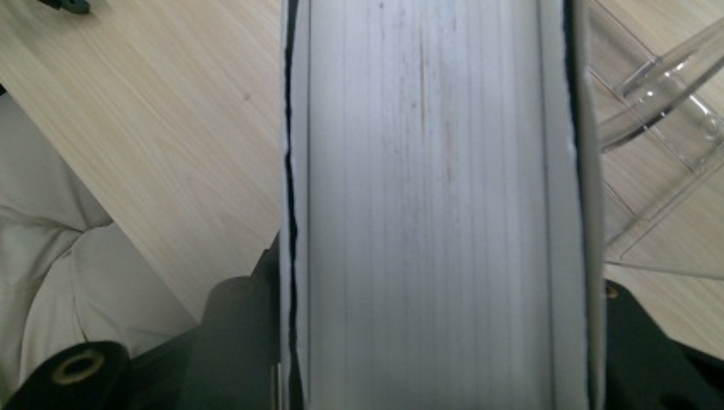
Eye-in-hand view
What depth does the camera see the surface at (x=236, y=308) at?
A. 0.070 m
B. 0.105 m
A
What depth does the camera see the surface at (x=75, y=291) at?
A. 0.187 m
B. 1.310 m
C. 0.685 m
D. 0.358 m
D
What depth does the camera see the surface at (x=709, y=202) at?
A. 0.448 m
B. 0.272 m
B
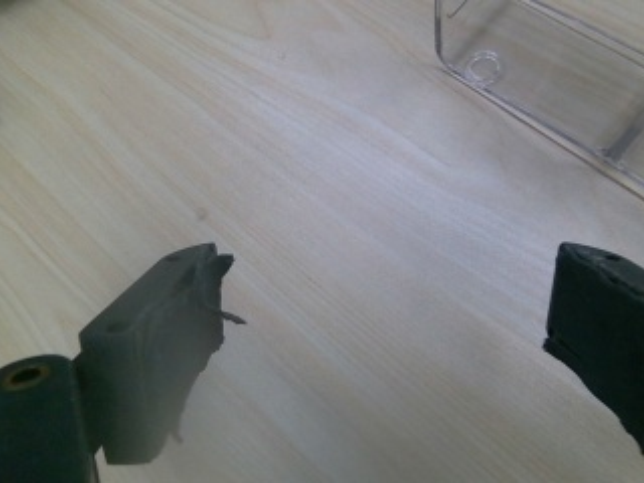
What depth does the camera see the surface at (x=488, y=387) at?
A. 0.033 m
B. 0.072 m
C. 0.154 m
C
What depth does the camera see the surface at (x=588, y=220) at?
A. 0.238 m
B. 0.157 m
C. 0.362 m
B
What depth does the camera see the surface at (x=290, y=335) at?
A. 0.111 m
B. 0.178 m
B
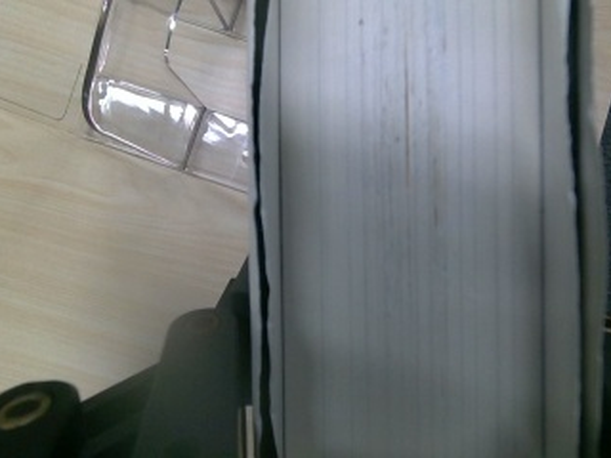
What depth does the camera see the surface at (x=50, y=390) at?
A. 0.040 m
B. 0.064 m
B
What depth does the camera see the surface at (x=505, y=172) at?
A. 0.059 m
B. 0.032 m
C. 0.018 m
A
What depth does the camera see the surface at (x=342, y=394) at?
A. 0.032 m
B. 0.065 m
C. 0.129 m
B
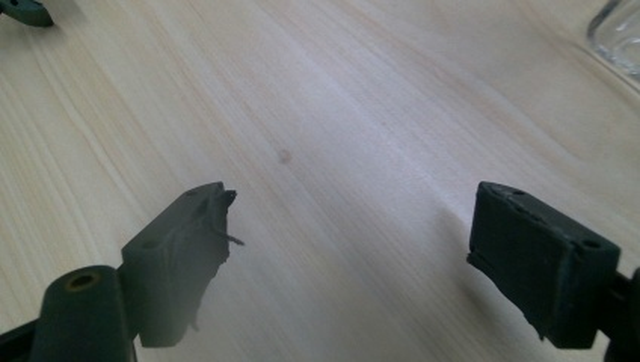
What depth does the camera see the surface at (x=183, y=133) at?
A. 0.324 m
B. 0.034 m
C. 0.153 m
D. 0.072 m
C
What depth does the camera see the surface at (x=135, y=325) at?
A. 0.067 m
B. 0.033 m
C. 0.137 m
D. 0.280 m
A
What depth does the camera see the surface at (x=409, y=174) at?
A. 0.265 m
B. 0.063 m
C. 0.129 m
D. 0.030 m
C
